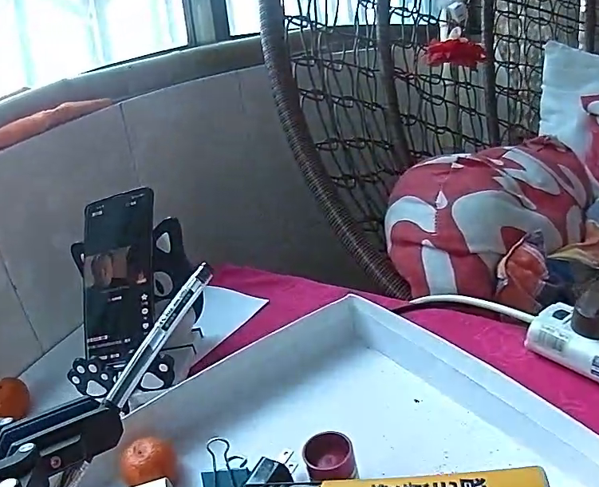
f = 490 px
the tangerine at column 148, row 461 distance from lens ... 28.8 cm
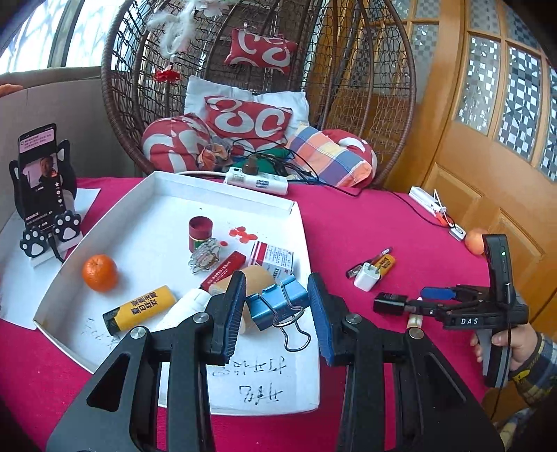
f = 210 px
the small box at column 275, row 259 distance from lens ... 23.7 cm
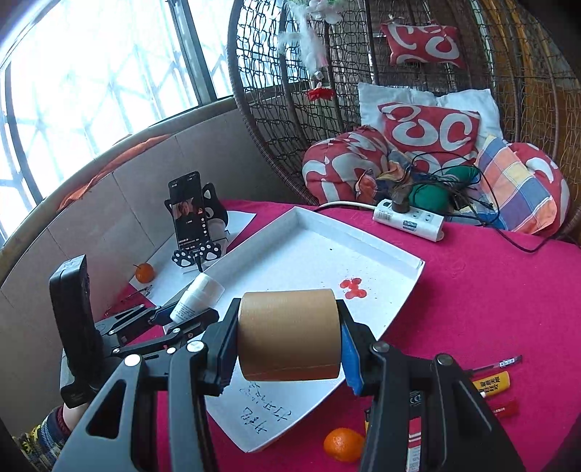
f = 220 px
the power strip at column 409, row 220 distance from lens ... 33.1 cm
